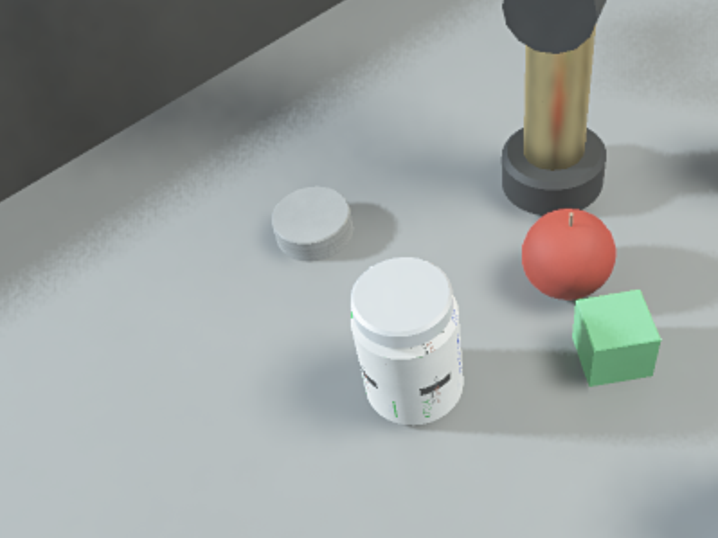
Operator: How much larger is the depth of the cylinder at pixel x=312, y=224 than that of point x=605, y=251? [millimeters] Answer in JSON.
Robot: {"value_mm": 86}
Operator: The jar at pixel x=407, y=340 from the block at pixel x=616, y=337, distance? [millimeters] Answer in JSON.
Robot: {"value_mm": 136}
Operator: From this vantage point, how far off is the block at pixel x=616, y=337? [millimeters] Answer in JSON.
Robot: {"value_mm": 527}
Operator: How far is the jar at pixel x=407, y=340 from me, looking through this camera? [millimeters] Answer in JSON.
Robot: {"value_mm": 482}
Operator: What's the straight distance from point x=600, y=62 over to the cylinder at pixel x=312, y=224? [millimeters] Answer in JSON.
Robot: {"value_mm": 304}
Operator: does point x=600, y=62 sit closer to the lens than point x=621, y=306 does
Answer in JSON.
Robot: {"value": false}
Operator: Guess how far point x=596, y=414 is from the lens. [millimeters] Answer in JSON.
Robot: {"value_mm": 540}
